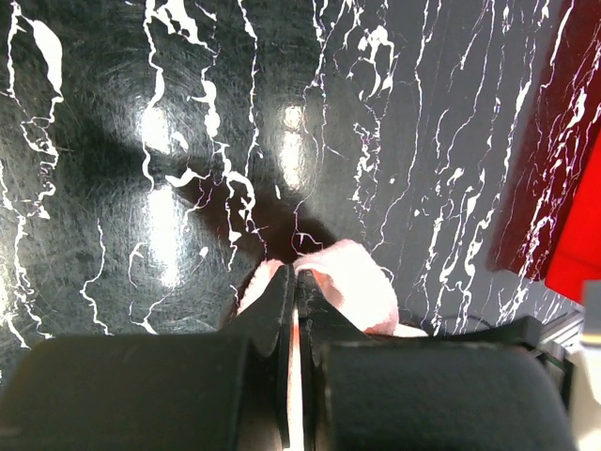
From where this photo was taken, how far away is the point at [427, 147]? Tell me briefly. The point at [427, 147] sits about 11.7 in away.
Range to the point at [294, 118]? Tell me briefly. Approximately 8.8 in.
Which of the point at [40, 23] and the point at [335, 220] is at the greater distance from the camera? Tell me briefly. Looks like the point at [335, 220].
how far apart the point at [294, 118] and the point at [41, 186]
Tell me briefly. Just about 5.4 in.
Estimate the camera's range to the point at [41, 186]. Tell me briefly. Roughly 6.6 in.
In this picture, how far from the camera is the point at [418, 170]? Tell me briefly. Roughly 11.9 in from the viewpoint.
